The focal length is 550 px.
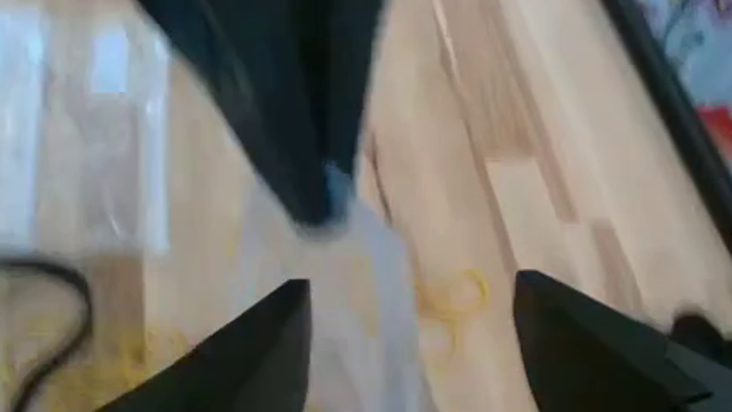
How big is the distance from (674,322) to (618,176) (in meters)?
0.123

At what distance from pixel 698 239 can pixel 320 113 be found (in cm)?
38.8

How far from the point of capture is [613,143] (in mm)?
432

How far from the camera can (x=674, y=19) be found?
4.321 feet

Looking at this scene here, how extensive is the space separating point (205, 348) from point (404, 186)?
0.285 metres

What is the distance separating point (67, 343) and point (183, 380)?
222 millimetres

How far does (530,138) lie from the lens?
0.408m

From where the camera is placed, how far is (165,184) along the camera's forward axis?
304mm

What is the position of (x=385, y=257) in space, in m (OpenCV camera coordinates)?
(0.011, 0.030, 0.323)

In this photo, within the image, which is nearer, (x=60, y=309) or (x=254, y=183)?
(x=60, y=309)

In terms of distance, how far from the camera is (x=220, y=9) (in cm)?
9.9

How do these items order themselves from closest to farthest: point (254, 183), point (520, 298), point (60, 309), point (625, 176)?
point (520, 298) → point (60, 309) → point (254, 183) → point (625, 176)

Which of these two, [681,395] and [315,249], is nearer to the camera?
[681,395]

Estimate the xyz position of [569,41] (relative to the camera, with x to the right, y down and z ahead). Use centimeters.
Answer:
(17.6, -14.2, 48.0)

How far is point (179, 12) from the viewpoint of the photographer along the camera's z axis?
113 mm

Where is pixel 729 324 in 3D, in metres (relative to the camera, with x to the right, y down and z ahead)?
(0.247, 0.081, 0.375)

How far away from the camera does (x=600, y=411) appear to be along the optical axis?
2.97 inches

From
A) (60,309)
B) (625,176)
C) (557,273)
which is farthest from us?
(625,176)

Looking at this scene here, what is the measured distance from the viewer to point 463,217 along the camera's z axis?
0.355 meters

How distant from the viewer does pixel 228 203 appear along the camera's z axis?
0.311m

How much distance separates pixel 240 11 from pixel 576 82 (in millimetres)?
410

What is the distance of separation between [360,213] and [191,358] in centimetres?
26.5

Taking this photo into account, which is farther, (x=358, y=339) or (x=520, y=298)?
(x=358, y=339)
